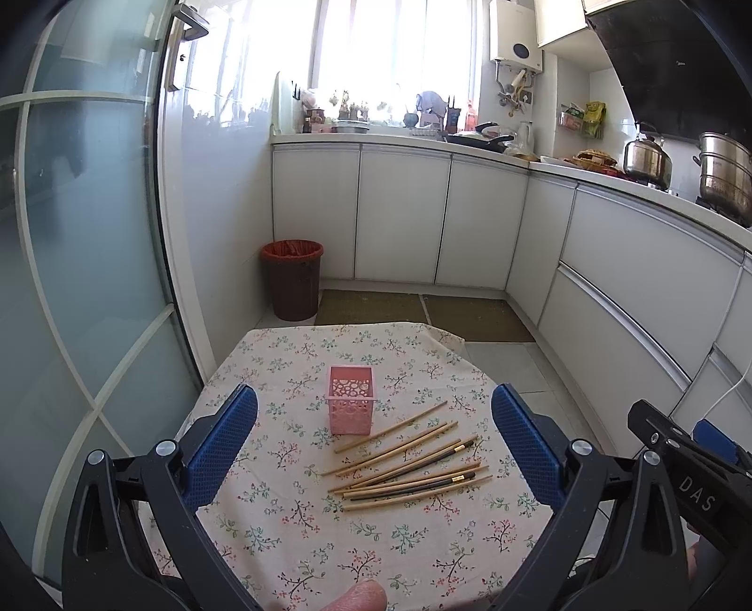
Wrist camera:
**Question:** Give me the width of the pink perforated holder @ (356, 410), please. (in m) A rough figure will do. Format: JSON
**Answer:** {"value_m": 0.07}

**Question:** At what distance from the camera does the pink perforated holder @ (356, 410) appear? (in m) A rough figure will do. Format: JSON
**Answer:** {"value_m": 0.42}

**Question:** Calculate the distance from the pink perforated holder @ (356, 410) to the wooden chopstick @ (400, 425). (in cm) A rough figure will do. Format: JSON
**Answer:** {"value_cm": 10}

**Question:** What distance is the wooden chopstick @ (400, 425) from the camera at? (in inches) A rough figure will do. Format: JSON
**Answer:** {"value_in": 19}

